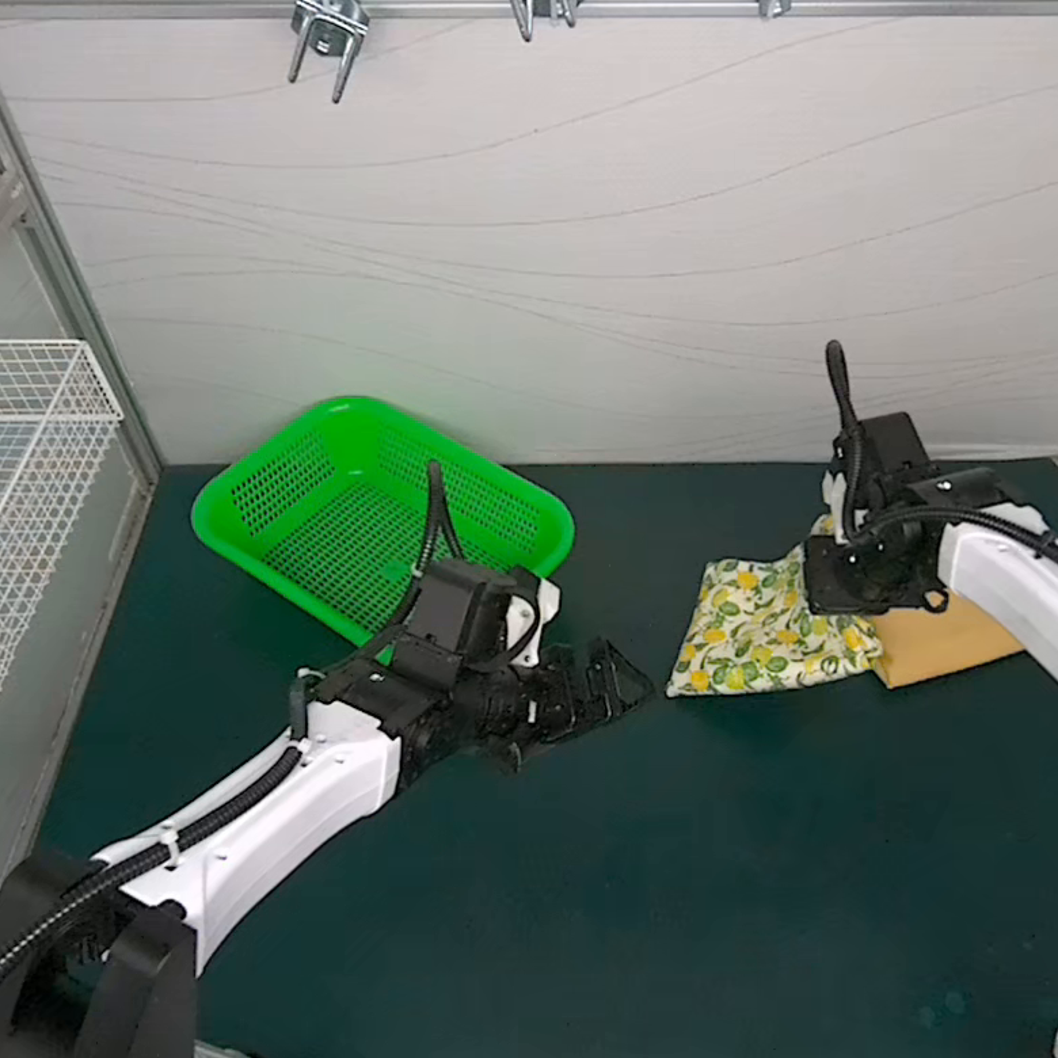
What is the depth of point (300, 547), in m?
1.150
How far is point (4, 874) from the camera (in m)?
0.955
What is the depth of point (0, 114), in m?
0.909
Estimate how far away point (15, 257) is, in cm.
99.3
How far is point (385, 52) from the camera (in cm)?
87.4
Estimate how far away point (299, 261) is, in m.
1.044
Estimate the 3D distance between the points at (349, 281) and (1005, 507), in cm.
71.2
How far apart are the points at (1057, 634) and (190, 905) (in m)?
0.491
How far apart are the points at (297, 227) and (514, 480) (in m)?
0.344
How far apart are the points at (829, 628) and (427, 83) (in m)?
0.618
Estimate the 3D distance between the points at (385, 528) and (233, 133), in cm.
44.5
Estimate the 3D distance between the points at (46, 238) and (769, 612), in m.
0.822
